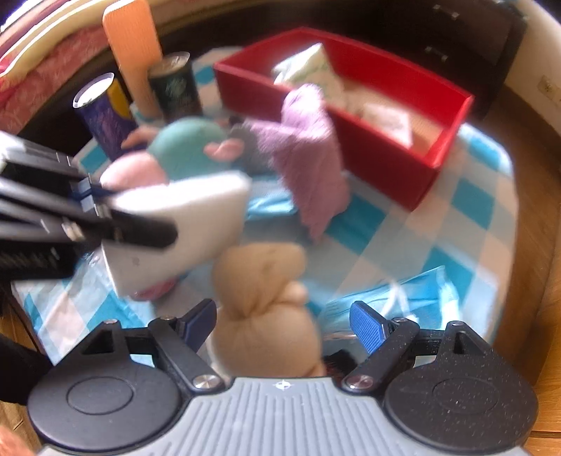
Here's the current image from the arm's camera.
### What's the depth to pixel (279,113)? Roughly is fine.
0.26 m

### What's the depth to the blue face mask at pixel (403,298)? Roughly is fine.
0.18 m

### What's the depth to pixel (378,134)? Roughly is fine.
0.19 m

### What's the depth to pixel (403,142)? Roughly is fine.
0.25 m

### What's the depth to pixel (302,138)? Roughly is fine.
0.16 m

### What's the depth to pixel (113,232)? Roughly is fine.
0.09 m

